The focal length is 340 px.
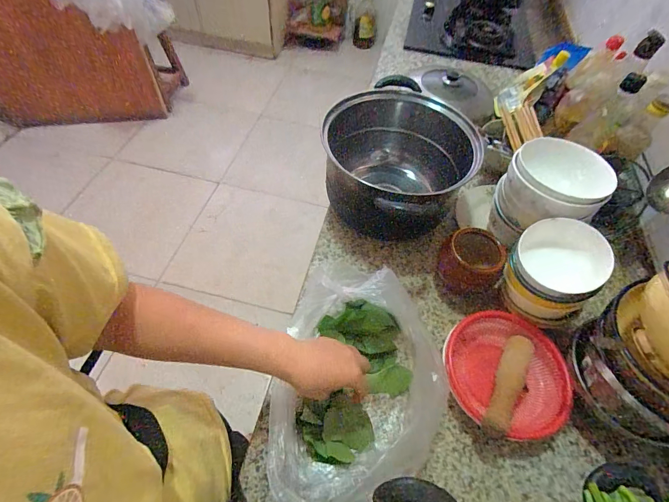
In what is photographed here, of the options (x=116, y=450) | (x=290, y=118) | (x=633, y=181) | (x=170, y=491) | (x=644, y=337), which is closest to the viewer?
(x=116, y=450)

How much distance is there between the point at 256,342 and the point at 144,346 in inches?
4.30

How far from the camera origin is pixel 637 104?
64.1 centimetres

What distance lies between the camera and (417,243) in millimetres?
663

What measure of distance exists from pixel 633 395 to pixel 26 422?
0.61 metres

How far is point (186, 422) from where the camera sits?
1.347 feet

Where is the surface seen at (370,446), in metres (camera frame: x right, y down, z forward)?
(0.050, 0.270, 0.470)

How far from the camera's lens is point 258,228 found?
1.88 meters

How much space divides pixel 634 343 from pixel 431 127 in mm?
497

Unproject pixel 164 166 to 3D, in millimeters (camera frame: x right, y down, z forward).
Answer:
(-1073, -534, 2151)

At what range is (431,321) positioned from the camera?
0.59 metres

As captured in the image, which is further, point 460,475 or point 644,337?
point 460,475

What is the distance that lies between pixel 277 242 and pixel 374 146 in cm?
116.5

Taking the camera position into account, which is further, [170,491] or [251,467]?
[251,467]

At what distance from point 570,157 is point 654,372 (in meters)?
0.33

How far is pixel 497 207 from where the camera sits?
0.65 m

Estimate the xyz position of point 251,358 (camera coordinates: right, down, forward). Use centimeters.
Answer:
(-9.1, 11.8, 37.3)

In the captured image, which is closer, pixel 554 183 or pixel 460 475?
pixel 460 475

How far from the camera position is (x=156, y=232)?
57.36 inches

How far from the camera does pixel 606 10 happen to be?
101.6cm

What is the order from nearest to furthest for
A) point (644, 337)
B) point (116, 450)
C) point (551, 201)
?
point (116, 450)
point (644, 337)
point (551, 201)

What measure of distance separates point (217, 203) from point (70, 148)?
3.121ft

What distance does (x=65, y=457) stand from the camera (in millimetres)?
200
